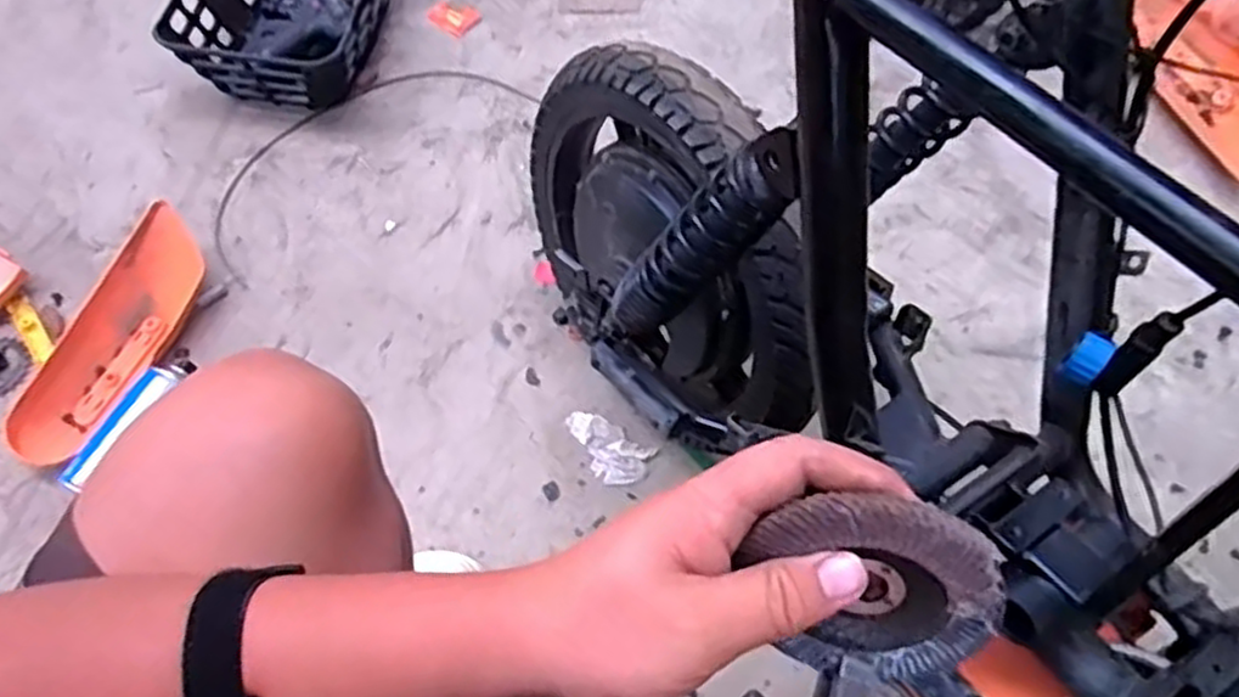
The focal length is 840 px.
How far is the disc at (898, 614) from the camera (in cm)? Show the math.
Edges: (733, 562), (1000, 562)
Actual size ≈ 9.3 cm
Size in pixels = 1000 - 733 = 267 px
Distance = focal length × actual size / size in pixels = 840 × 9.3 / 267 = 29.3 cm
